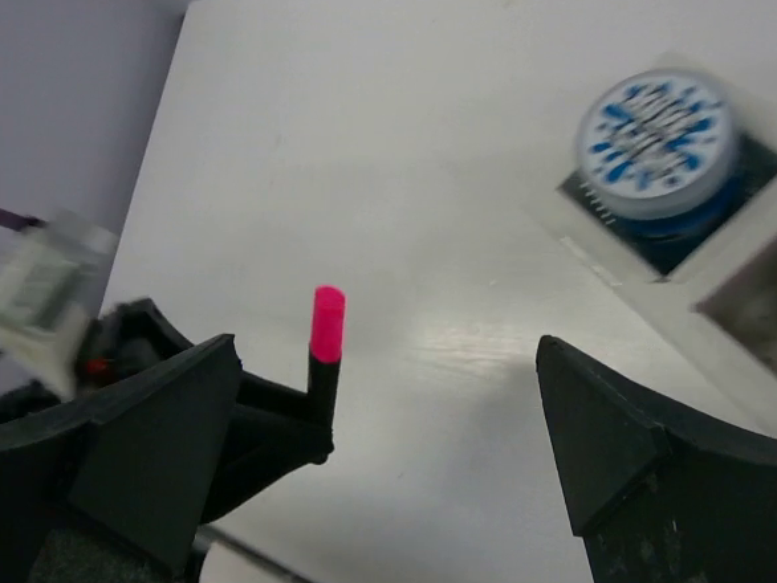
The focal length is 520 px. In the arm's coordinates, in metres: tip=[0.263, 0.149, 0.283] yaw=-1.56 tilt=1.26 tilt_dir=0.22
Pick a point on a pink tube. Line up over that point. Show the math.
Pink tube: at (329, 308)
Where the gripper would land: (609, 410)
Offset right in the image ≈ -0.086 m
Offset up in the image ≈ 0.041 m
Image right, in the arm's axes = (cos(yaw), sin(yaw)) = (cos(-1.56), sin(-1.56)) = (0.011, -1.000)
Image up, in the arm's axes = (-sin(yaw), cos(yaw)) = (1.000, 0.011)
Move = offset right · image right + offset up · image up = -0.086 · (0.011, -1.000) + 0.041 · (1.000, 0.011) = (0.040, 0.086) m
Goal = tip + move = (0.263, 0.149) + (0.040, 0.086) = (0.303, 0.235) m
Length of the move = √(0.040² + 0.086²) = 0.095 m
Already lined up (within 0.02 m)? 0.095 ≥ 0.02, so no
